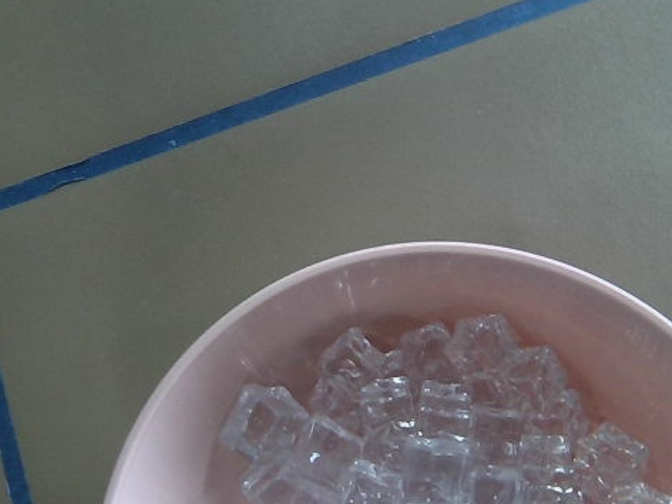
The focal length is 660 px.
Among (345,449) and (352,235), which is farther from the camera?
(352,235)

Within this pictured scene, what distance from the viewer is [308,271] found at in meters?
0.194

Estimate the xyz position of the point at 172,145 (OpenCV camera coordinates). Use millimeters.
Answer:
(-77, -50, 312)

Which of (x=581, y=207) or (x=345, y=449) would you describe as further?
(x=581, y=207)

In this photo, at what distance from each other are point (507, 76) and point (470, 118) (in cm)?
2.5

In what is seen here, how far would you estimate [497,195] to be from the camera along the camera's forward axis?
0.291m

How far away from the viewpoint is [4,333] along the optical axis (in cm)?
31.0

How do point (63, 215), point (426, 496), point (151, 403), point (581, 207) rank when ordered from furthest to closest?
point (63, 215), point (581, 207), point (426, 496), point (151, 403)

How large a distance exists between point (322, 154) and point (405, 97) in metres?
0.045

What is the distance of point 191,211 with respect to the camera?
30.7cm

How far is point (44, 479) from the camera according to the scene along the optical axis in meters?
0.299

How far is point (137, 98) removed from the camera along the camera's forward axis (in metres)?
0.317

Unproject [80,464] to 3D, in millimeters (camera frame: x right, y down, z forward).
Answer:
(-117, 98, 298)

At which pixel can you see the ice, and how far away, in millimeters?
[432,501], 232 millimeters

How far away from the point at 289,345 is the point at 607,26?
0.199 meters

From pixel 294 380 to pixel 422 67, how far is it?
0.501ft

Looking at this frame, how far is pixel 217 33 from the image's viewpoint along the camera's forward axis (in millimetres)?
316

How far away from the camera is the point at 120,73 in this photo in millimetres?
320
